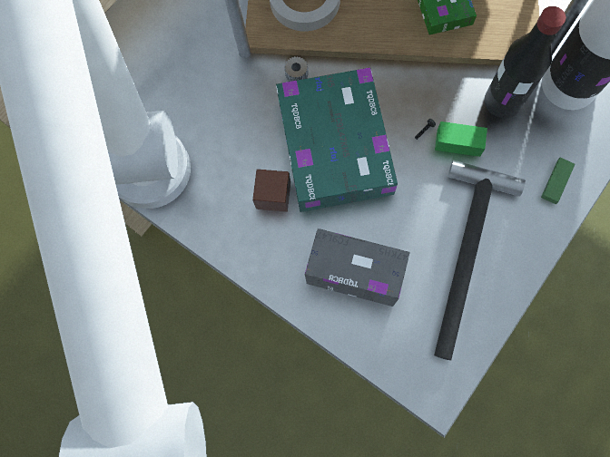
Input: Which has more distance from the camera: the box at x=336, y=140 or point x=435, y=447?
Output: Point x=435, y=447.
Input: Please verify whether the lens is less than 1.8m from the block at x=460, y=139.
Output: Yes.
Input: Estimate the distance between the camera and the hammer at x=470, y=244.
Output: 0.907m.
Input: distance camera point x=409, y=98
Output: 0.995m.
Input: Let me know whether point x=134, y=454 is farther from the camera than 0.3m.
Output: Yes.
